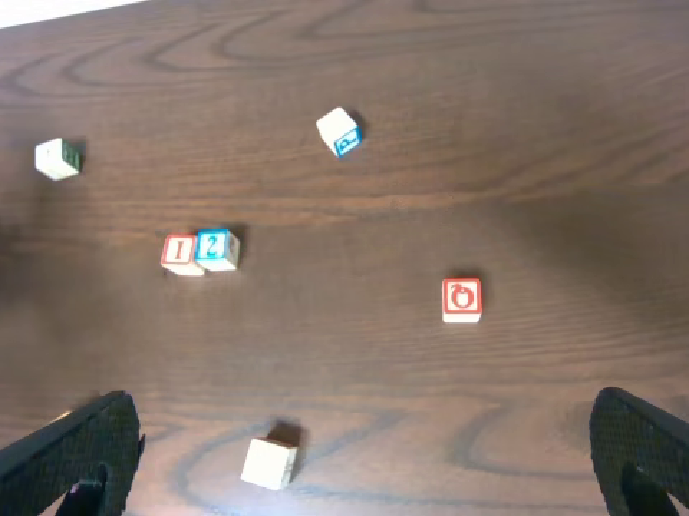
Give me the direct distance from the spot at pixel (619, 212) to the spot at pixel (649, 373). Use mm. Digits only.
138
Which of the two, the spot at pixel (458, 33) or the spot at pixel (649, 373), is further from the camera?
spot at pixel (458, 33)
Identify whichever of the spot at pixel (623, 406) and the spot at pixel (619, 212) lies farther from the camera.
spot at pixel (619, 212)
I need to know: is the spot at pixel (409, 280) over 200 millimeters from the camera? Reply YES or NO.
YES
what's the real distance the spot at pixel (623, 406) to the spot at pixel (428, 225)
Use mm. Digits only.
355
